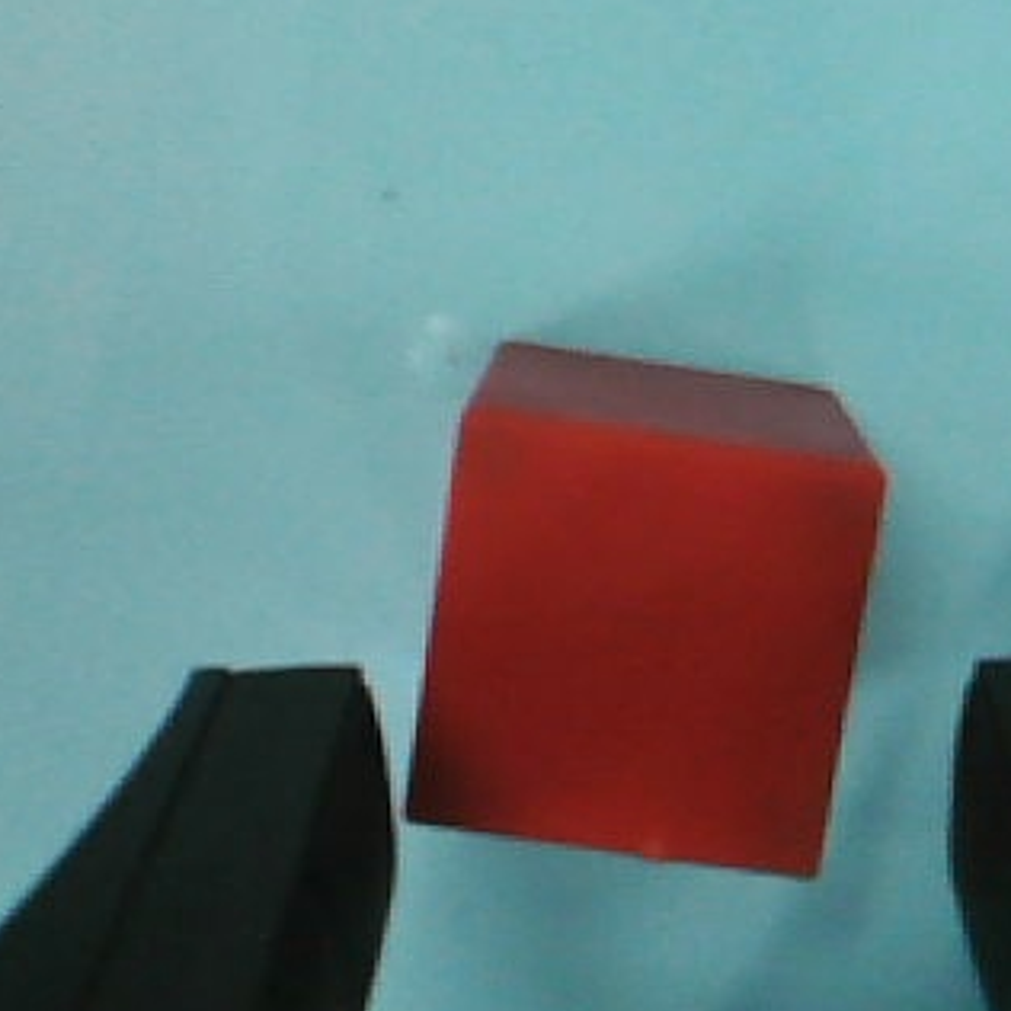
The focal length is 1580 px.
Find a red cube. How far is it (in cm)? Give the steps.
Position in the image: (644, 619)
Endpoints: (438, 578), (859, 641)
Apparent size = √((859 − 438)² + (641 − 578)²) = 426 px
Actual size ≈ 3.5 cm
Depth = focal length × actual size / apparent size = 1580 × 3.5 / 426 = 13.0 cm
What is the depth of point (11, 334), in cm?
16.5
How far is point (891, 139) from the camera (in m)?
0.163
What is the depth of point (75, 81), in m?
0.162
